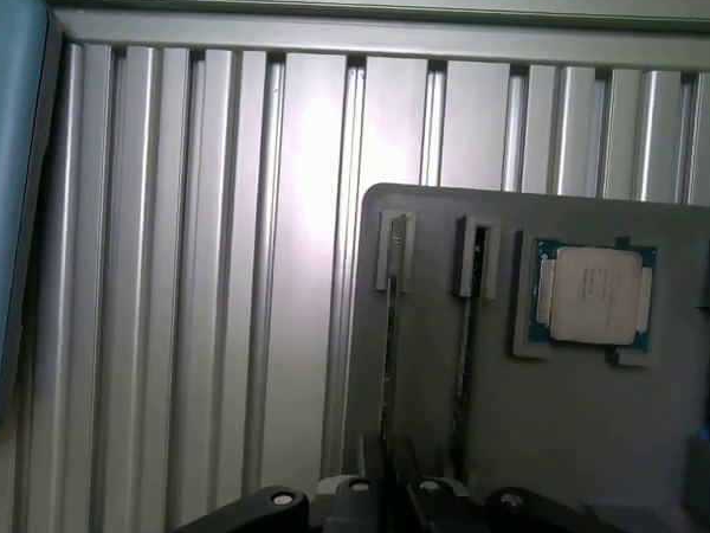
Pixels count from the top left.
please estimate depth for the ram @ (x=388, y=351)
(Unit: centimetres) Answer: 22.1 cm
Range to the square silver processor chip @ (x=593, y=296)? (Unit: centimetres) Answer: 20.5 cm
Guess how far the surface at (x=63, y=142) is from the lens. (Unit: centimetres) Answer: 23.3 cm
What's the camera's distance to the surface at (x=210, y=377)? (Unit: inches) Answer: 9.2 in
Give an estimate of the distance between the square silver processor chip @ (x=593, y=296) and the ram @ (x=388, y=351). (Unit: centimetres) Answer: 9.4 cm
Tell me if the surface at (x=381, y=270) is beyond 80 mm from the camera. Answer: Yes
